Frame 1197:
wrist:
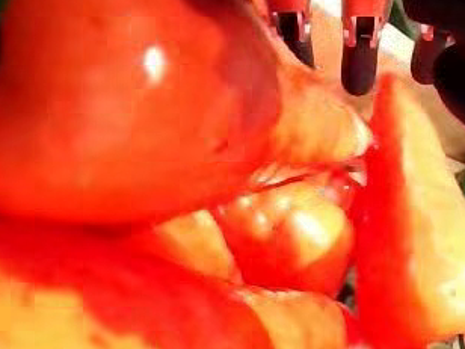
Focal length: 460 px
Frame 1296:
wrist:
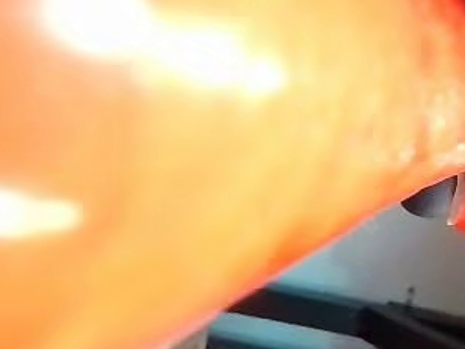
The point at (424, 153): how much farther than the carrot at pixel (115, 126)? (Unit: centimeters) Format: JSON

{"estimate_cm": 2.7}

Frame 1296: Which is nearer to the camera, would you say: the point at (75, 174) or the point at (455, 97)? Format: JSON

{"estimate": "point at (75, 174)"}

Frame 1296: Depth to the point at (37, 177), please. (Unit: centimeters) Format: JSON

{"estimate_cm": 3.5}

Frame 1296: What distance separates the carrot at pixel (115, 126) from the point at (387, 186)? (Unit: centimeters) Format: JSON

{"estimate_cm": 3.8}

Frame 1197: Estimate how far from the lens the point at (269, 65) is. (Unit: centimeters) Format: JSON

{"estimate_cm": 8.3}

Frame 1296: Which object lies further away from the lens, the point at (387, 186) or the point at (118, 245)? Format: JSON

{"estimate": "point at (387, 186)"}

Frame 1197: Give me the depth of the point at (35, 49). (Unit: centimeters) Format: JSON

{"estimate_cm": 6.1}

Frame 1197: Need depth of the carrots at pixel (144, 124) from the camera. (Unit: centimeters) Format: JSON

{"estimate_cm": 6.3}

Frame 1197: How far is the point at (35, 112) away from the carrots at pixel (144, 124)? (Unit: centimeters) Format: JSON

{"estimate_cm": 1.2}

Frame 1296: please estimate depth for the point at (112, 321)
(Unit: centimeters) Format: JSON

{"estimate_cm": 4.1}

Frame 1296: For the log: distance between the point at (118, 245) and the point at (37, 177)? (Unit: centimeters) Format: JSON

{"estimate_cm": 0.7}

